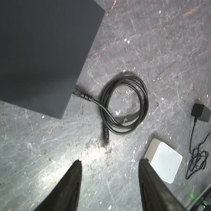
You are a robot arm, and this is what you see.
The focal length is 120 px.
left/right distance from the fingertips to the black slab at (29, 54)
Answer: 9.1 cm left.
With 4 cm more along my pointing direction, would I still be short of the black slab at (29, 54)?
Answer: Yes.
